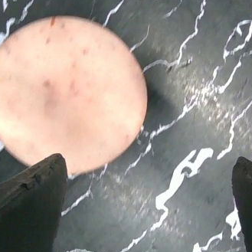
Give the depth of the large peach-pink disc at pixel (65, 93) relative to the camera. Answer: approx. 18.5 cm
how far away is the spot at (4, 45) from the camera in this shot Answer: approx. 17.8 cm
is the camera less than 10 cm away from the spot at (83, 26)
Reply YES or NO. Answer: NO
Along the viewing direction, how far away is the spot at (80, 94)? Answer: approx. 18.5 cm
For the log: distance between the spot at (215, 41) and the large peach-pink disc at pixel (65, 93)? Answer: approx. 9.3 cm
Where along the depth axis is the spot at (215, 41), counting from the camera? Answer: approx. 19.4 cm
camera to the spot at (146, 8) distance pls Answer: approx. 18.8 cm
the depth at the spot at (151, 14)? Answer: approx. 18.9 cm
